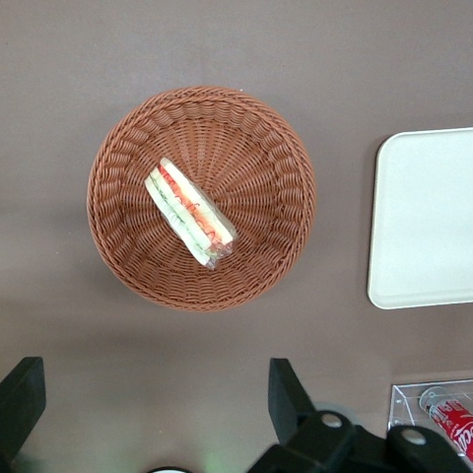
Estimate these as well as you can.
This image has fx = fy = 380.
Q: how much do we shift the wrist sideways to center the fingers on the sandwich at (190, 212)
Use centimetres. Reply in plain English.
A: 1.7 cm right, more or less.
Q: If I wanted my jaws lined up with the round reddish-brown wicker basket at (264, 148), how far would I slide sideways? Use centimetres. Reply in plain English.
A: It comes to 11.7 cm right.
